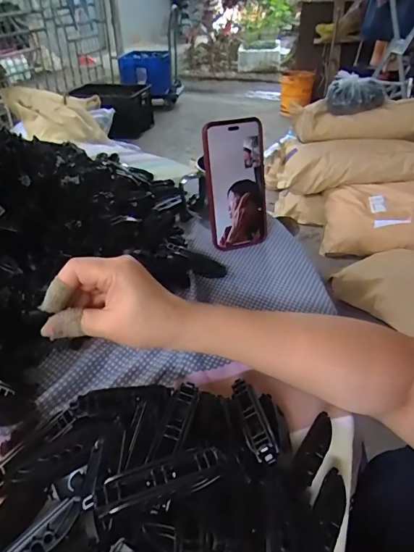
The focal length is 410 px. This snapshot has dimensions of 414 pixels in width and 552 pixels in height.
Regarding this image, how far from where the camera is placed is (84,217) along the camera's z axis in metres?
0.483

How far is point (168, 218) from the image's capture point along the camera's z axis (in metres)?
0.536

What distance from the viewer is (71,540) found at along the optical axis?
0.832 feet

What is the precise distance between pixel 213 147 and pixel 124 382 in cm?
29.4

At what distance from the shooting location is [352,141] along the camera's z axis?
6.694 ft

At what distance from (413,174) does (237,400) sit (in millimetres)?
1856

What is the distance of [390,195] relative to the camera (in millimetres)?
1902

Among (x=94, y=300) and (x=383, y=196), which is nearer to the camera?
(x=94, y=300)

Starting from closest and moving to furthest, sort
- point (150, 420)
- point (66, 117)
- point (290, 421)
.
point (150, 420) < point (290, 421) < point (66, 117)

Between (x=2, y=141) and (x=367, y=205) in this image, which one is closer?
(x=2, y=141)

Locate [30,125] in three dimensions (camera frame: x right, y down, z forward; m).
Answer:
(-0.988, -0.842, 2.307)

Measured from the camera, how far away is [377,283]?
1559mm

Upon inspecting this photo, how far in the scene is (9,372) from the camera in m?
0.365

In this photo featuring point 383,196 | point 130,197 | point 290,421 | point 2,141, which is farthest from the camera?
point 383,196

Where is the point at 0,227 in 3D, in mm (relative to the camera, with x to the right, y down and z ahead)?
(-205, -48, 409)

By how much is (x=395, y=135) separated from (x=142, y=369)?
6.796ft

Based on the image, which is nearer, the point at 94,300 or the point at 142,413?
the point at 142,413

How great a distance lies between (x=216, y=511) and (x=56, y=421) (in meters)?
0.133

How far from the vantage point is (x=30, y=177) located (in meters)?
0.453

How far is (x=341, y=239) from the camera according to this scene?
2006 millimetres

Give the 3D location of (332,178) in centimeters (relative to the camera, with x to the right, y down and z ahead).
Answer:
(60.0, -46.5, 196.8)

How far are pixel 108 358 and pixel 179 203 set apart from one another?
26.8 centimetres

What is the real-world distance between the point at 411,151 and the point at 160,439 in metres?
1.983
